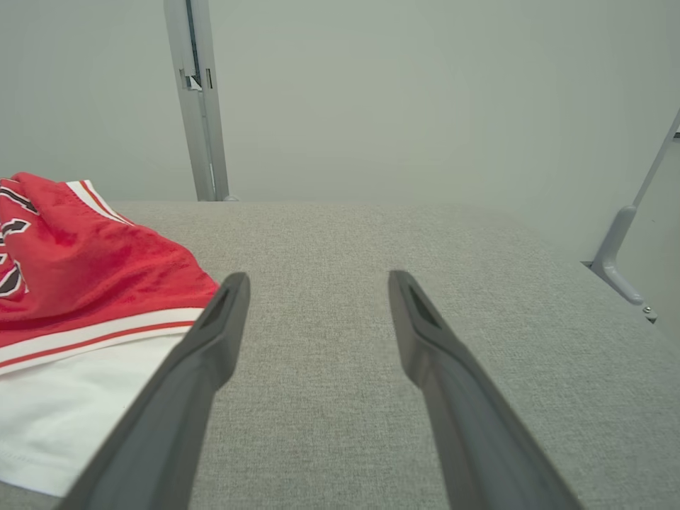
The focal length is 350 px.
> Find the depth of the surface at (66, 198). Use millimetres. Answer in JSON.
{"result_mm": 233}
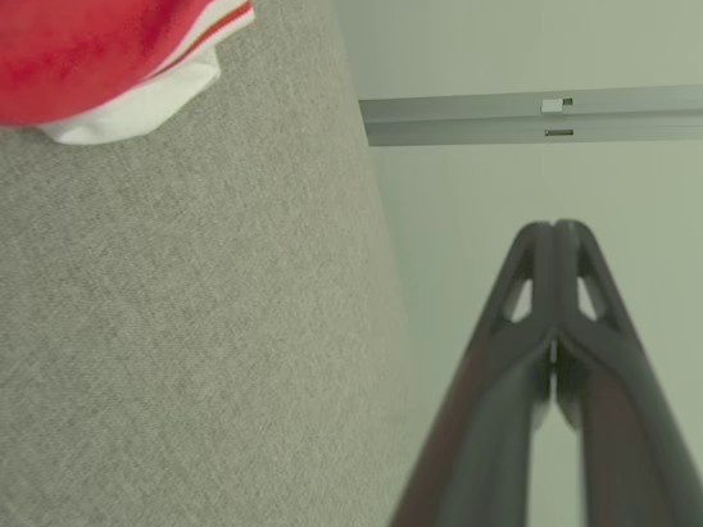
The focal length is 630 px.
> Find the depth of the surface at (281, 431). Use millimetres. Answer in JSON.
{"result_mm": 302}
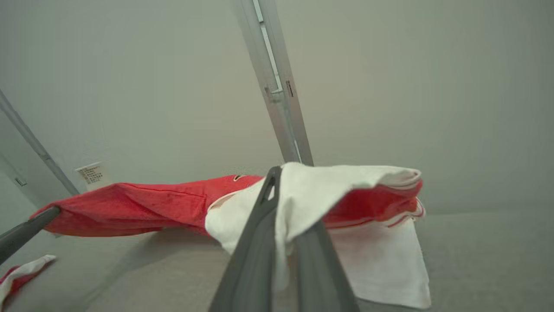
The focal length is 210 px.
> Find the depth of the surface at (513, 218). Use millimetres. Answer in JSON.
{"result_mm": 172}
